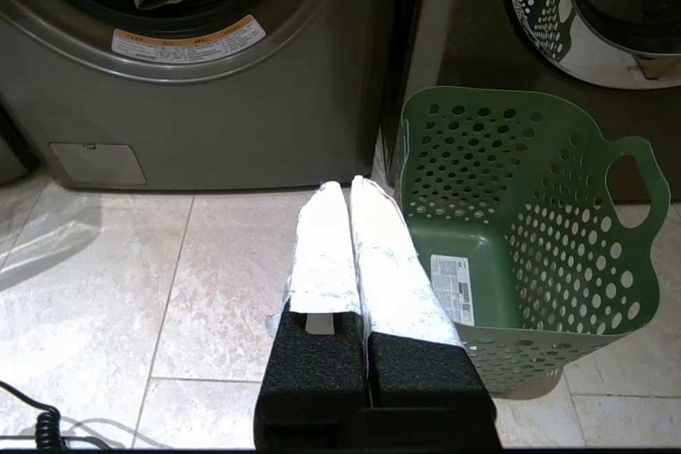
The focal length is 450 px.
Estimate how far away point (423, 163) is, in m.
0.763
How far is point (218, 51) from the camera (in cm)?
69.1
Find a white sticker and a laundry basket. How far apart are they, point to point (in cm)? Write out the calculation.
White sticker: pixel (206, 48), depth ≈ 69.1 cm
Laundry basket: pixel (538, 266), depth ≈ 71.8 cm
Gap in the image plane ≈ 63.2 cm
Depth gap = 71.8 − 69.1 = 2.7 cm
Straight-line distance = √(gap in the image plane² + depth gap²) = √(63.2² + 2.7²) = 63.3 cm
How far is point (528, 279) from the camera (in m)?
0.748
